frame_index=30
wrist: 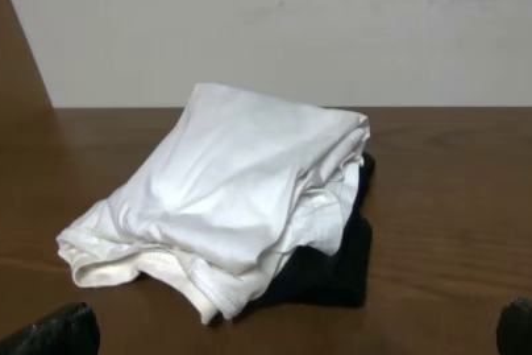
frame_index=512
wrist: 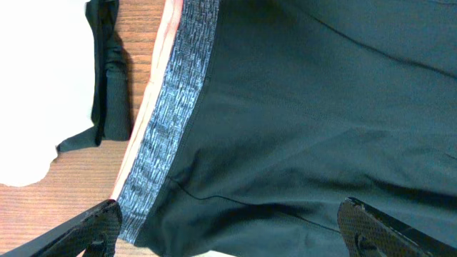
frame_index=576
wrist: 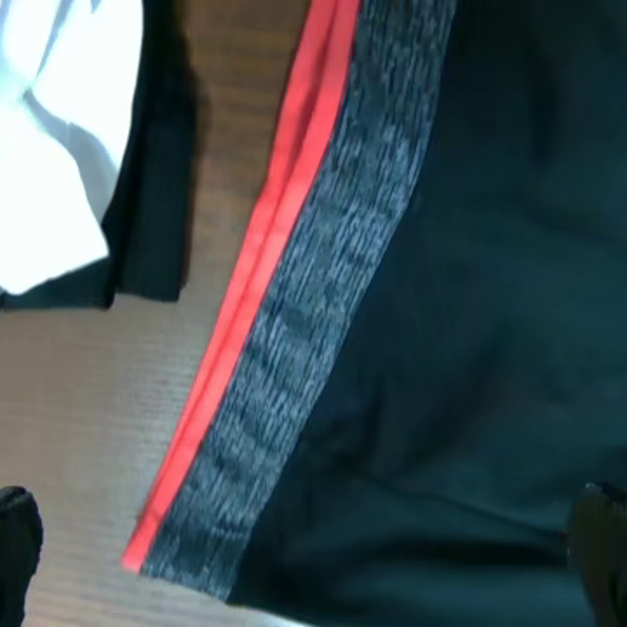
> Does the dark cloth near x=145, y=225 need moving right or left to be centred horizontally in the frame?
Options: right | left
right
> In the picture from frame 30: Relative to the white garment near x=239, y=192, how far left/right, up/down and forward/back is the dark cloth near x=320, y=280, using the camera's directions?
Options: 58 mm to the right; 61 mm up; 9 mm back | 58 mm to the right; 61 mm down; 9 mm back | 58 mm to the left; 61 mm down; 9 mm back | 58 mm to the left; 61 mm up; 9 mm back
58 mm to the right; 61 mm down; 9 mm back
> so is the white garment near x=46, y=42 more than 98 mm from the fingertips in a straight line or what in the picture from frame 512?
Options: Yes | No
Yes
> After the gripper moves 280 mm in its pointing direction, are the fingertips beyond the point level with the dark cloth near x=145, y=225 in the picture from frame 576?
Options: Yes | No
Yes
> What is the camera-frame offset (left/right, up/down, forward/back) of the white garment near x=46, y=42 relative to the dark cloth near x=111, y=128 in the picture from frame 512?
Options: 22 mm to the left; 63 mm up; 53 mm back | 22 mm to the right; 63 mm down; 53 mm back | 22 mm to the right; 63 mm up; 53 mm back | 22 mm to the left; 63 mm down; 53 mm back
22 mm to the left; 63 mm up; 53 mm back
